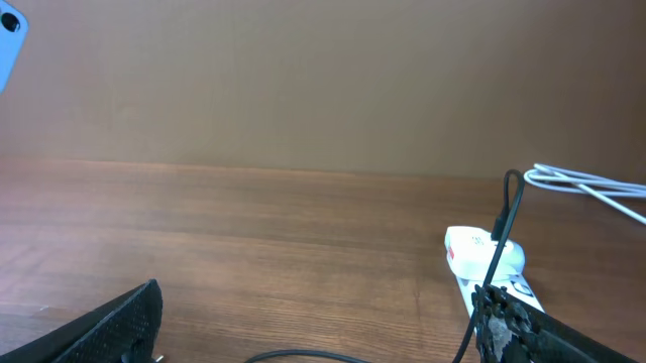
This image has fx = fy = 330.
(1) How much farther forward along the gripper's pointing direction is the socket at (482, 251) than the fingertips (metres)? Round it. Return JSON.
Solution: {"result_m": 0.20}
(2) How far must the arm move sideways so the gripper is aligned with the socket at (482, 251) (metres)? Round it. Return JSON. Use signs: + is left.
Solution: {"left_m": -0.16}
